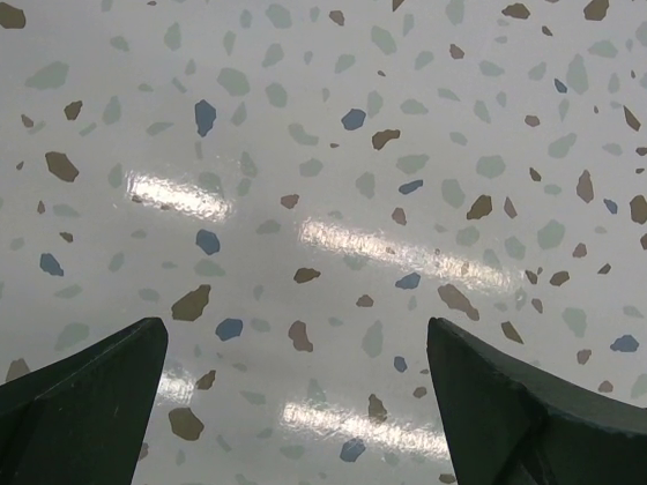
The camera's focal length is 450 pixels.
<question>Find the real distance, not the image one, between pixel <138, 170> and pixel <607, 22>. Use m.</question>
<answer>Between pixel <138, 170> and pixel <607, 22>, the distance is 0.319 metres.</answer>
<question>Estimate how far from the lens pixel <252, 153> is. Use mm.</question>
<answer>Pixel <252, 153> has a depth from the camera of 266 millimetres.</answer>
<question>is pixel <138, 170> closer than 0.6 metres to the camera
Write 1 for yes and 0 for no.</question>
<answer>1</answer>
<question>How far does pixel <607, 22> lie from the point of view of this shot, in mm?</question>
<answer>Along the camera's viewing axis, pixel <607, 22> is 305 millimetres out.</answer>
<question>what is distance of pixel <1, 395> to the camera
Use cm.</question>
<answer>The estimated depth of pixel <1, 395> from the camera is 8.4 centimetres.</answer>
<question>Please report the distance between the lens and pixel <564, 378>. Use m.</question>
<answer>In camera coordinates, pixel <564, 378> has a depth of 0.277 metres.</answer>
